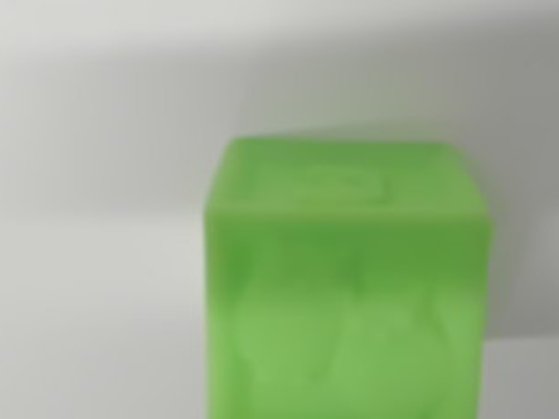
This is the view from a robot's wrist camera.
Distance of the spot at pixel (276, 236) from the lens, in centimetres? Estimated at 17.1 cm.
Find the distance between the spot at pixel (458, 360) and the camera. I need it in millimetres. About 176 mm.
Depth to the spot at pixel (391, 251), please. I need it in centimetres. The depth is 17.0 cm.
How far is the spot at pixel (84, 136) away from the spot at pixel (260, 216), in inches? Straight line: 2.7 in.
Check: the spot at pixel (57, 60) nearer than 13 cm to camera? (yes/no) no
